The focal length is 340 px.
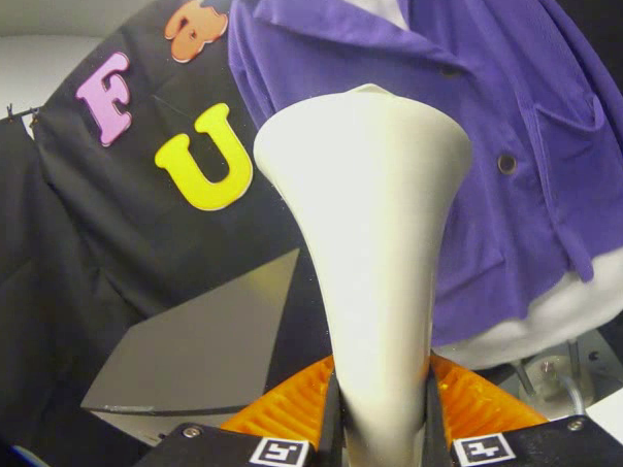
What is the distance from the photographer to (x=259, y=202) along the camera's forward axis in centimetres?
99.5

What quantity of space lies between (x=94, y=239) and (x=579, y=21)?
5.678 ft

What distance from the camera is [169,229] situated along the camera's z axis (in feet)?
3.495

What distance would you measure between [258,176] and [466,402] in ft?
3.084

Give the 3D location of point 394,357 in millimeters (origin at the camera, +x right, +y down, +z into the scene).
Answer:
(26, 49, 105)

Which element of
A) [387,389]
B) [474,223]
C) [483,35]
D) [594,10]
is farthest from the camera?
[594,10]

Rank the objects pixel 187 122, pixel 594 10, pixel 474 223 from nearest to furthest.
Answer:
pixel 474 223, pixel 594 10, pixel 187 122

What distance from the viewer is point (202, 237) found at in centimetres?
106.3

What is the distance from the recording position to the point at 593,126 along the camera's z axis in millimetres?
252

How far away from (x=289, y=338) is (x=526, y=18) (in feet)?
1.583

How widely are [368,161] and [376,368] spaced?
82 mm

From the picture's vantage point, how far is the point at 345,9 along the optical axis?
28.2cm

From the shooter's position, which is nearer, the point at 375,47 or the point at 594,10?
the point at 375,47

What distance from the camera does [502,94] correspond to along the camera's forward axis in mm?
279

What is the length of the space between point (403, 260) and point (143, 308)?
4.126 feet

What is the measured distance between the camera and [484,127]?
0.301 metres

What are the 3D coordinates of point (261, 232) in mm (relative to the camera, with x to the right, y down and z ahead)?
(-154, -2, 1025)

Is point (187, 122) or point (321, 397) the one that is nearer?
point (321, 397)

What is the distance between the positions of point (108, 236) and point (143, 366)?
2.574 feet

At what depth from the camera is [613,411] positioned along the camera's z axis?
1.036 ft

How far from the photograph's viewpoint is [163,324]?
0.602 meters

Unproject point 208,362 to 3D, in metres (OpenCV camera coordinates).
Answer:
(-0.134, 0.182, 0.380)

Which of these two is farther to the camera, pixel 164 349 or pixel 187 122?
pixel 187 122
